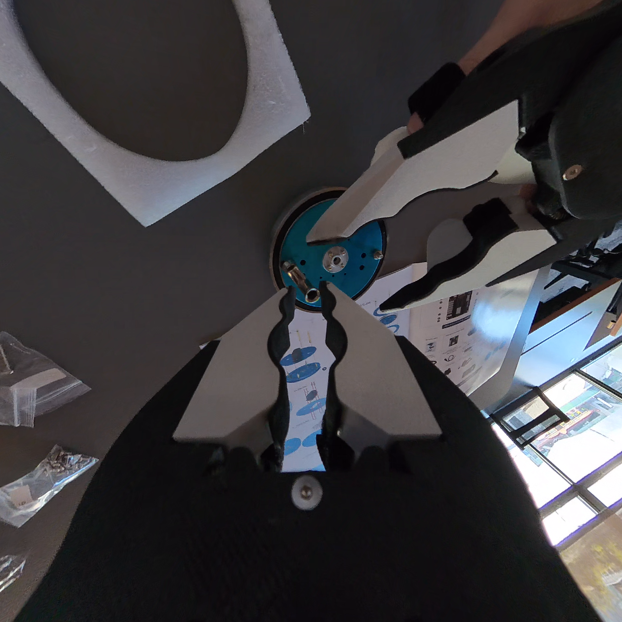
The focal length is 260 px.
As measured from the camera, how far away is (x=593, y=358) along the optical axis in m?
3.373

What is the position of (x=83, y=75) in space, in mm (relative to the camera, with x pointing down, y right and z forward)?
(-108, -104, 119)

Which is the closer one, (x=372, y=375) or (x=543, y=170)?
(x=372, y=375)

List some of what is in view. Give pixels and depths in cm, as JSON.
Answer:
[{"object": "T-handle socket wrench", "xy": [303, 281], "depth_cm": 14.7}]

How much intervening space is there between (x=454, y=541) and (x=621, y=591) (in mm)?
3766

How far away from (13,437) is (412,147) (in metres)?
0.321

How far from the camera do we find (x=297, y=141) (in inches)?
6.51

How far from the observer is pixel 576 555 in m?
2.213

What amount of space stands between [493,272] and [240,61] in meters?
0.180

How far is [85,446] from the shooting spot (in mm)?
223

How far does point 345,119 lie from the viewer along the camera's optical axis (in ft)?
0.554

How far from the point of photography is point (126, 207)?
14.0cm

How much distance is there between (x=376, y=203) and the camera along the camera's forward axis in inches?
4.90

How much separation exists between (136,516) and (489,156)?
159 mm

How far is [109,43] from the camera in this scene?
0.385 ft

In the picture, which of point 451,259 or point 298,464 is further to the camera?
point 298,464

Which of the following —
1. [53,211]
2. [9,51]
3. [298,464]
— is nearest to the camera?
[9,51]

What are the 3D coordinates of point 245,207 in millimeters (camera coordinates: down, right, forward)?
(-69, -43, 174)
